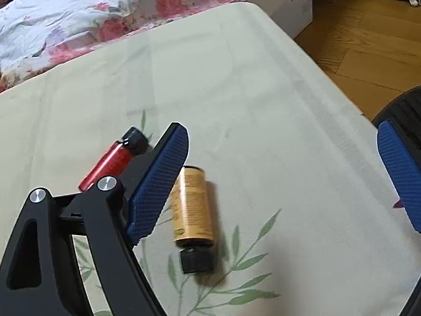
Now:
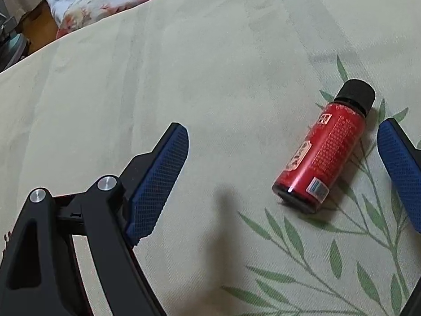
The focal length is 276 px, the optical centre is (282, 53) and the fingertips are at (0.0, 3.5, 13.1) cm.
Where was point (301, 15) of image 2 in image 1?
[134, 80]
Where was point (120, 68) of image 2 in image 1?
[31, 119]
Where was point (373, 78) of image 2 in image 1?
[159, 126]
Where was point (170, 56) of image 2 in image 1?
[57, 112]
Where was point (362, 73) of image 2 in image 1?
[154, 123]
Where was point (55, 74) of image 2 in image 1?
out of view
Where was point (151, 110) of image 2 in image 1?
[42, 148]
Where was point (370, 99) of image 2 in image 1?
[140, 142]
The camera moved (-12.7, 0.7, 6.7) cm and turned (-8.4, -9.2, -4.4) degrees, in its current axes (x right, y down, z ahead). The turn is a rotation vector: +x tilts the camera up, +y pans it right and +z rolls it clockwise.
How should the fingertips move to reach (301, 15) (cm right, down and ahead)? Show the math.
In image 1: (134, 80)
Lens distortion: too large to triangulate
Depth ≈ 21.2 cm
Right of the camera = (x - centre x) * depth / focal length = (301 - 282) * 21.2 / 276 = 1.5 cm
Down from the camera = (y - centre y) * depth / focal length = (15 - 53) * 21.2 / 276 = -2.9 cm
From the fingertips = (right, down, depth) - fingertips = (1.5, -2.9, 21.2) - (0.0, 3.5, 13.1) = (1.5, -6.4, 8.1) cm
Between the fingers? no
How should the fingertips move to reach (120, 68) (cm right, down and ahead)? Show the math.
In image 1: (31, 119)
Lens distortion: too large to triangulate
Depth ≈ 19.7 cm
Right of the camera ≈ -13.3 cm
Down from the camera ≈ 1.3 cm
From the fingertips = (right, down, depth) - fingertips = (-13.3, 1.3, 19.7) - (0.0, 3.5, 13.1) = (-13.3, -2.2, 6.6) cm
Between the fingers? no
